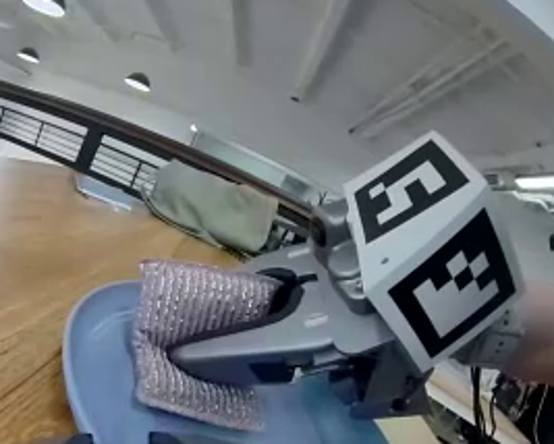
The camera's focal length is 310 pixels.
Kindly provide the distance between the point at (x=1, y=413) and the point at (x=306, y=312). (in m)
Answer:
About 0.16 m.
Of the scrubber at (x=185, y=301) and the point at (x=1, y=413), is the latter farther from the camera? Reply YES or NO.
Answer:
NO
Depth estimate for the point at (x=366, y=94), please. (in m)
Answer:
5.32 m or so.
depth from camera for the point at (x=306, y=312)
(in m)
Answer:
About 0.17 m from the camera.
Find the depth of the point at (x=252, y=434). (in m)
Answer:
Approximately 0.18 m.
